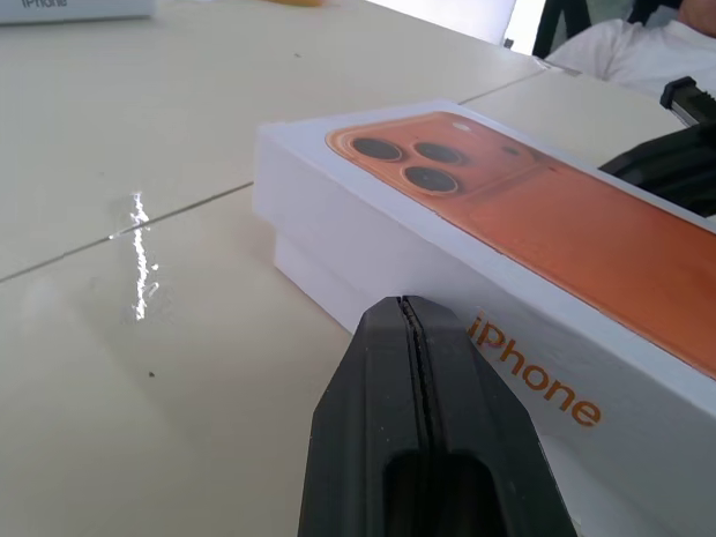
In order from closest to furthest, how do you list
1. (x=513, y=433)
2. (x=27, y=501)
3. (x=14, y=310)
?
(x=513, y=433) < (x=27, y=501) < (x=14, y=310)

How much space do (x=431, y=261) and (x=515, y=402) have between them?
0.039 metres

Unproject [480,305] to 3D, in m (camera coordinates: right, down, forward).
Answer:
(0.025, 0.008, 0.093)

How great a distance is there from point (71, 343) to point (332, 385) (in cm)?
7.8

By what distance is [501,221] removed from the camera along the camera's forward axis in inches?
4.43

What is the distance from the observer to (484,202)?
12.0cm

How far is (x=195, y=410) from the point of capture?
0.341 ft

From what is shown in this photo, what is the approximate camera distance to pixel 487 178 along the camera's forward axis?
13.4cm

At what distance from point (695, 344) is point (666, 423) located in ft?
0.066

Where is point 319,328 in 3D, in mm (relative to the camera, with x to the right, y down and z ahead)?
(-11, 17, 131)

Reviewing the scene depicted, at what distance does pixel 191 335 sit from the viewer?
0.396 ft

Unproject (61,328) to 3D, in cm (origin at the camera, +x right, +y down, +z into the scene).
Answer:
(-7.6, 1.5, 11.5)

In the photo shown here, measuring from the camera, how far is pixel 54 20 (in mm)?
317

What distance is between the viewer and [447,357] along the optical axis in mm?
73

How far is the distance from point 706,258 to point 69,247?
18.5 cm

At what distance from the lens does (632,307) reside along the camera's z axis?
0.306 ft

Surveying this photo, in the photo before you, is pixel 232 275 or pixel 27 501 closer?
pixel 27 501

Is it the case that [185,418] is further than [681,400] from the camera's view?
Yes

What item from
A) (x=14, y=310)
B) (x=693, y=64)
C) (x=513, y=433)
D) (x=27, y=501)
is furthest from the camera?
(x=693, y=64)

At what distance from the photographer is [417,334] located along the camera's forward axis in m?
0.080

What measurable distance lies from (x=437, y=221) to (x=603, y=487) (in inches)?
2.55
